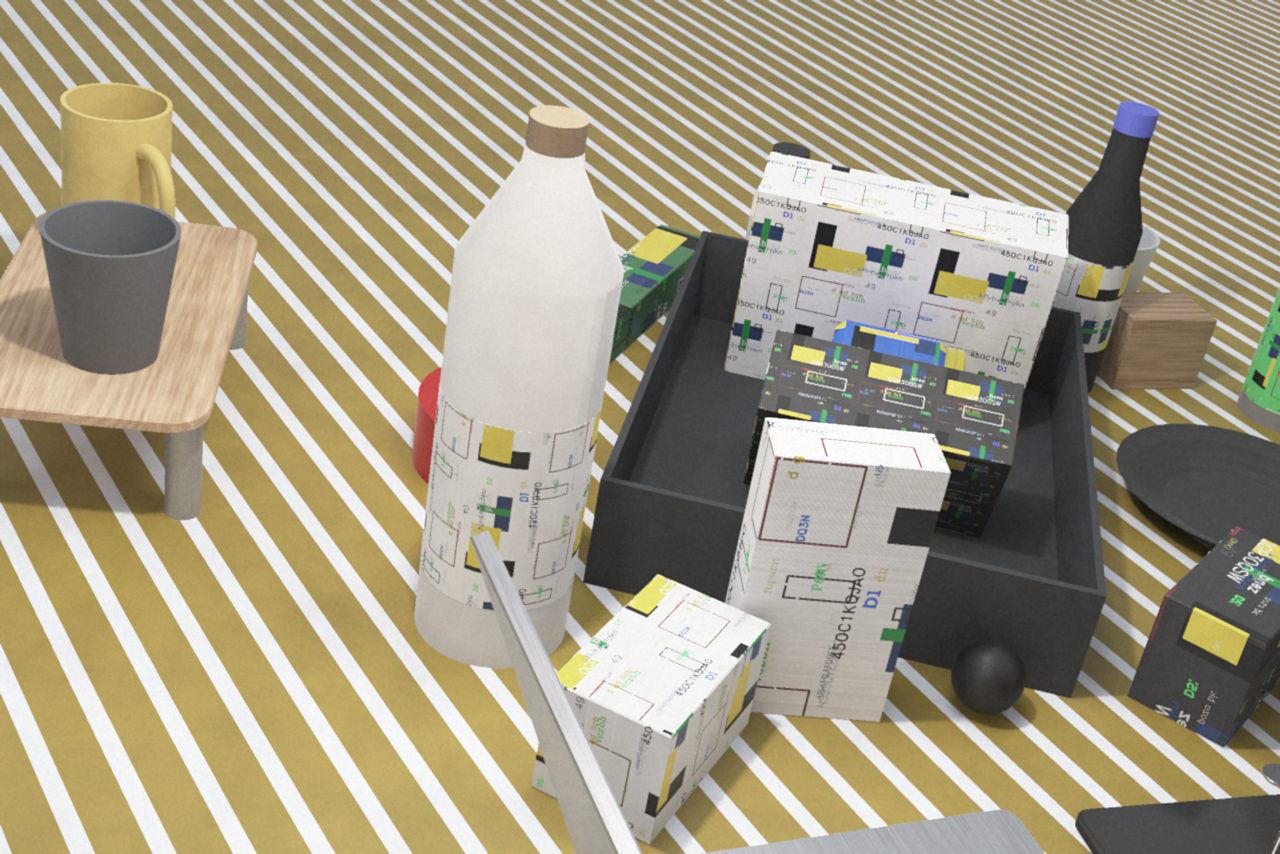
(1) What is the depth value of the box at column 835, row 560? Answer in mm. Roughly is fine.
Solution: 925 millimetres
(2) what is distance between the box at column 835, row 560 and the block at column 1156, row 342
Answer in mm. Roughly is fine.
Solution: 578 millimetres
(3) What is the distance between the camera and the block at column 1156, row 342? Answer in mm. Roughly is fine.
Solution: 1393 millimetres
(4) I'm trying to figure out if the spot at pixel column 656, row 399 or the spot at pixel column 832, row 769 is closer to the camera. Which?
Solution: the spot at pixel column 832, row 769
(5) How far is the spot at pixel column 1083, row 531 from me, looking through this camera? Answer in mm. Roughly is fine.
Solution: 1088 millimetres
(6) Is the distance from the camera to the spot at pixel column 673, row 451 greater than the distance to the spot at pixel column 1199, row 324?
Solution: no
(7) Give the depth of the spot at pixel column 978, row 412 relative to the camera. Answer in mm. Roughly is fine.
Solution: 1108 millimetres
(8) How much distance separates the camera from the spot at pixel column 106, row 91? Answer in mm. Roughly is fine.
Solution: 1144 millimetres
